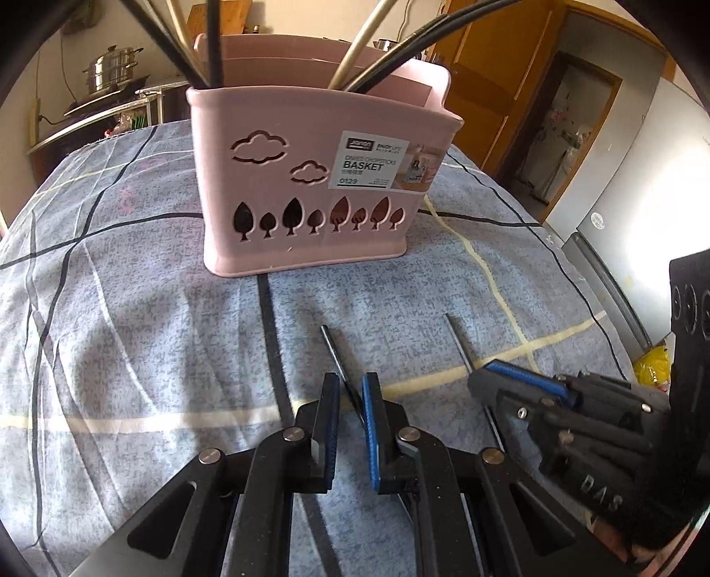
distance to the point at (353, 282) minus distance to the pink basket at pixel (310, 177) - 43 mm
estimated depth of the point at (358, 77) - 91 mm
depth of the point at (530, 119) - 1913 mm
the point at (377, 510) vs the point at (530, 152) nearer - the point at (377, 510)
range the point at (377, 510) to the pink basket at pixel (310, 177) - 160 mm
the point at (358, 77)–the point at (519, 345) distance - 194 mm
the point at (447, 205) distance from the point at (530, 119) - 3150 mm
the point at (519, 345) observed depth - 170 mm
